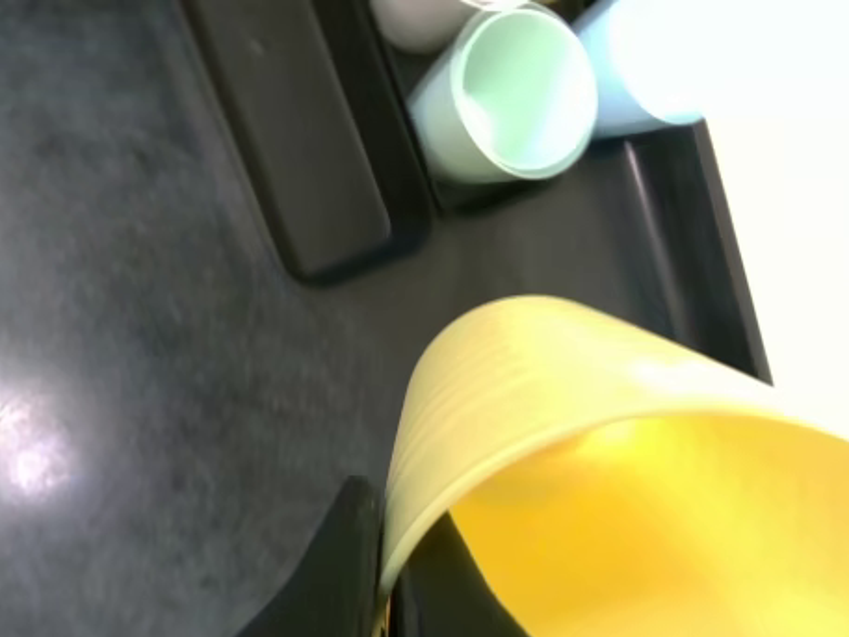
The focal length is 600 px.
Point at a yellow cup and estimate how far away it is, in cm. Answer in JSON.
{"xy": [647, 485], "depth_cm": 12.1}
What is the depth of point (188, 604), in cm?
32.6
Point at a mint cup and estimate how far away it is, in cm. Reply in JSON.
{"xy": [508, 84], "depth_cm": 29.9}
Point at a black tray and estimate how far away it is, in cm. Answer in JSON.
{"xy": [303, 149], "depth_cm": 33.6}
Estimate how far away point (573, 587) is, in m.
0.117
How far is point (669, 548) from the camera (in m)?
0.112
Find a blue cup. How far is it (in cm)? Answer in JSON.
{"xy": [647, 65], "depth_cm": 31.7}
